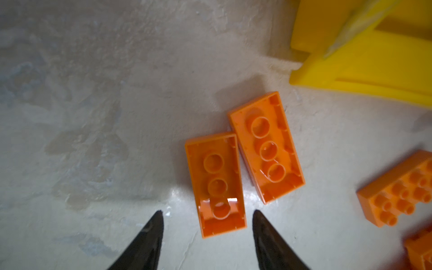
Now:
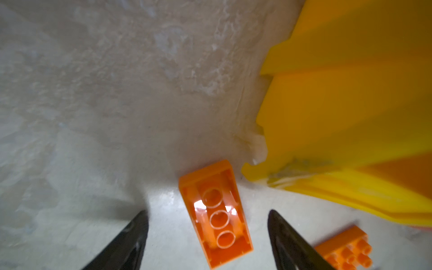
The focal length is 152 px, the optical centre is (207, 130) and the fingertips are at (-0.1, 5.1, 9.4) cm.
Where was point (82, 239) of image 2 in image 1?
[151, 188]
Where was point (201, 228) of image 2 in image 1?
[252, 162]
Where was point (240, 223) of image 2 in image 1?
[290, 153]
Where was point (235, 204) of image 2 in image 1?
[284, 132]
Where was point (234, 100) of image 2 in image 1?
[265, 30]
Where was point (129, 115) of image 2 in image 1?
[175, 64]
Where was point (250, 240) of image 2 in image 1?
[301, 172]
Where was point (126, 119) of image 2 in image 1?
[172, 68]
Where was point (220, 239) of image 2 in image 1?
[270, 174]
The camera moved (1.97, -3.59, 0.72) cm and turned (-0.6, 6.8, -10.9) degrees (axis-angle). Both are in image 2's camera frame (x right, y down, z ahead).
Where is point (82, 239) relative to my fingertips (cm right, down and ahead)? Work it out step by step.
Same point in image 1: (151, 188)
Lens distortion: small
With the camera's turn undone = (151, 188) rotated by (0.6, -6.8, 10.9) degrees = (119, 175)
Parallax in y = 175 - 239 = -64 px
Pixels from centre = 175 - 130 = 45 px
Depth = (focal length * move down - pixels from centre * move ahead) / parallax = (152 * (-3.59) - 45 * 0.72) / (-64) = (-545.68 - 32.4) / (-64) = -578.08 / (-64) = 9.0 cm
Right of the camera ~ -7.4 cm
Down from the camera ~ 6.1 cm
Offset = (right, down, depth) - fingertips = (-7.4, 6.1, 9.0) - (-0.1, 5.1, 9.4) = (-7.3, 1.0, -0.4) cm
Between the fingers? no
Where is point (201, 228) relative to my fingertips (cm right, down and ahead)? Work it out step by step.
Same point in image 1: (252, 162)
Lens distortion: small
With the camera's turn undone = (252, 162) rotated by (0.6, -6.8, 10.9) degrees = (227, 166)
Parallax in y = 166 - 228 = -62 px
Pixels from centre = 166 - 130 = 36 px
Depth = (focal length * move down - pixels from centre * move ahead) / parallax = (152 * (-3.59) - 36 * 0.72) / (-62) = (-545.68 - 25.92) / (-62) = -571.6 / (-62) = 9.2 cm
Right of the camera ~ -0.3 cm
Down from the camera ~ 5.6 cm
Offset = (right, down, depth) - fingertips = (-0.3, 5.6, 9.2) - (-0.1, 5.1, 9.4) = (-0.2, 0.5, -0.2) cm
Between the fingers? yes
